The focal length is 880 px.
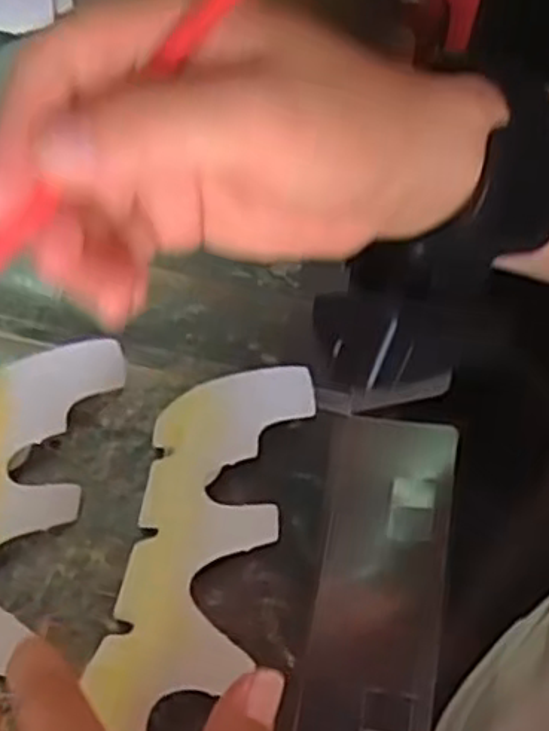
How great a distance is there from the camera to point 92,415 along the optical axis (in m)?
0.344

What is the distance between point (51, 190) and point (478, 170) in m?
0.118

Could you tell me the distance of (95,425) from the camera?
0.342 metres

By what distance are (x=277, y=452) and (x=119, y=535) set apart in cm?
7.0

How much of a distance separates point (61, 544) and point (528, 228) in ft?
0.628

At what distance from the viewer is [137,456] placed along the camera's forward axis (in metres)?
0.337

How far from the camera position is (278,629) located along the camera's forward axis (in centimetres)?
30.4

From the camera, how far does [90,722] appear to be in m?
0.221

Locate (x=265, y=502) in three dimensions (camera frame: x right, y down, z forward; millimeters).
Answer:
(-4, 52, 327)

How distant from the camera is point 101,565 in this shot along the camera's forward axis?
1.017 ft

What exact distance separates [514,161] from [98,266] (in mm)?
123

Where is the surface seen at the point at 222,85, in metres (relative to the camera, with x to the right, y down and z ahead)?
(-0.012, -0.064, 0.202)

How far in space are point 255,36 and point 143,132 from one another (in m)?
0.037

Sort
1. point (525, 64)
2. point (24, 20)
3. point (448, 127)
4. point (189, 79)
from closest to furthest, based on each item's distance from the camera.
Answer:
1. point (189, 79)
2. point (448, 127)
3. point (24, 20)
4. point (525, 64)

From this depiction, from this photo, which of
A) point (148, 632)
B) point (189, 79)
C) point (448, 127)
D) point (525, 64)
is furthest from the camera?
point (525, 64)

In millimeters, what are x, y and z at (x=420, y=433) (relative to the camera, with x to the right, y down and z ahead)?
(59, 28, 359)

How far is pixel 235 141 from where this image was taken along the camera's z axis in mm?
204

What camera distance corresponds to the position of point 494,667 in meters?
0.389

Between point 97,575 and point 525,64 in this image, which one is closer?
point 97,575

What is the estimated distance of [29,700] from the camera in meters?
0.228

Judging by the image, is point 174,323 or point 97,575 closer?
point 97,575

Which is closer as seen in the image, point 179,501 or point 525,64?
point 179,501

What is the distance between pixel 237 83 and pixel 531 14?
2.568 ft
